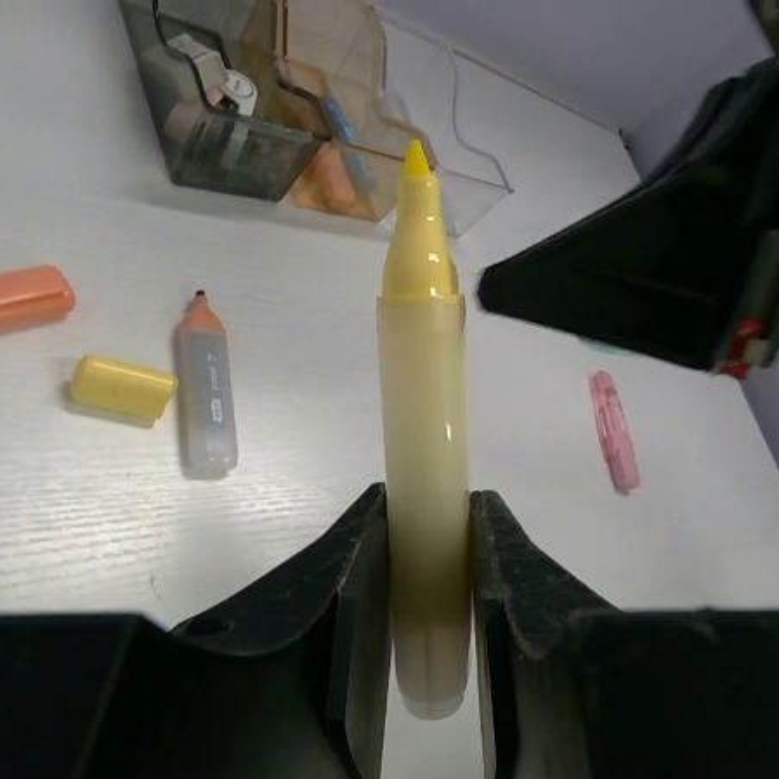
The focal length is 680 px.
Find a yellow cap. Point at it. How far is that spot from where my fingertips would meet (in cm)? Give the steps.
Where the fingertips would meet: at (434, 500), depth: about 14.9 cm
Yellow cap: at (122, 387), depth: about 30.3 cm
Ahead = object depth - fingertip depth = 30.3 - 14.9 = 15.4 cm
Right of the fingertips: about -14.6 cm
Down from the fingertips: about -3.3 cm
Total distance = sqrt(ahead^2 + right^2 + down^2) = sqrt(15.4^2 + (-14.6)^2 + (-3.3)^2) = 21.5 cm
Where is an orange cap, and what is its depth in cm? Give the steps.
Position in the image: (16, 295)
Edges: (13, 270), (23, 327)
Span in the image = sqrt((23 - 13)^2 + (327 - 270)^2) = 58 px
True span: about 2.4 cm
Distance from the camera = focal length * true span / span in the image = 680 * 2.4 / 58 = 28.1 cm
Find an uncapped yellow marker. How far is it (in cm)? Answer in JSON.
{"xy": [424, 434], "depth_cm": 11.4}
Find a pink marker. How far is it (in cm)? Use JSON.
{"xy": [613, 429], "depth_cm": 56.0}
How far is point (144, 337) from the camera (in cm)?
33.8
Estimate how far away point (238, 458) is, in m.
0.341
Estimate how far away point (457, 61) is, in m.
0.692
